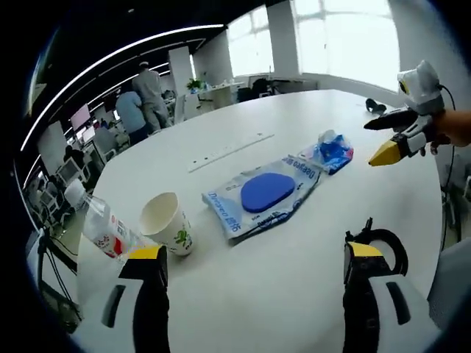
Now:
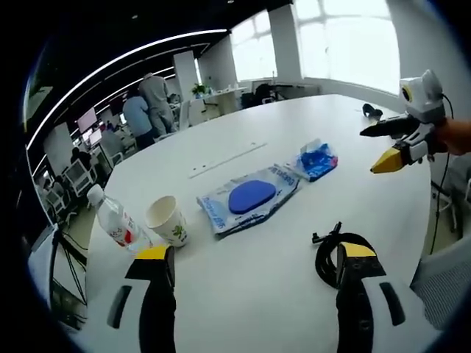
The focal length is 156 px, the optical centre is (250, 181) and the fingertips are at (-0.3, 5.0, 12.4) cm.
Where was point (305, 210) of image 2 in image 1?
[330, 206]
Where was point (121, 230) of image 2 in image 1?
[107, 239]
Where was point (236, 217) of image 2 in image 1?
[253, 216]
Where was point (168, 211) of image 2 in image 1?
[168, 212]
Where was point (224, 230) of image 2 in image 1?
[240, 233]
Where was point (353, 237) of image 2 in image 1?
[385, 233]
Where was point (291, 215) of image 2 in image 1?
[316, 212]
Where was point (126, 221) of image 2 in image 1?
[114, 227]
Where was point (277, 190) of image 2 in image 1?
[296, 183]
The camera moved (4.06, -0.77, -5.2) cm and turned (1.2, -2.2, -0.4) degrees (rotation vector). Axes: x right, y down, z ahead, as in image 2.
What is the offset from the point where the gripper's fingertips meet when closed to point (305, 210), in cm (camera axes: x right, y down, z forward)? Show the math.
Match in image 1: (330, 206)
Lens distortion: too large to triangulate
Depth ≈ 29.3 cm
Right of the camera ≈ 10.9 cm
Down from the camera ≈ 5.9 cm
Offset = (right, down, depth) − fingertips = (10.9, 5.9, 29.3) − (-0.3, 5.0, 12.4) = (11.2, 0.9, 16.9) cm
Would the fingertips close on that exact spot? no
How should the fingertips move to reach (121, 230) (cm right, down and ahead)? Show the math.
Match in image 1: (107, 239)
Lens distortion: large, but it has little effect on this depth
Without the rotation = (107, 239) rotated by (-1.2, 2.2, 0.4) degrees = (116, 240)
Disparity in y = 240 − 230 = 10 px
Pixels from centre = 240 − 181 = 59 px
Depth = (focal length × move down − pixels from centre × move ahead) / disparity = (156 × (-0.77) − 59 × (-5.2)) / 10 = (-120.12 − (-306.8)) / 10 = 186.68 / 10 = 18.7 cm
Right of the camera ≈ -22.2 cm
Down from the camera ≈ 8.4 cm
Offset = (right, down, depth) − fingertips = (-22.2, 8.4, 18.7) − (-0.3, 5.0, 12.4) = (-21.9, 3.4, 6.3) cm
Would the fingertips close on that exact spot? no
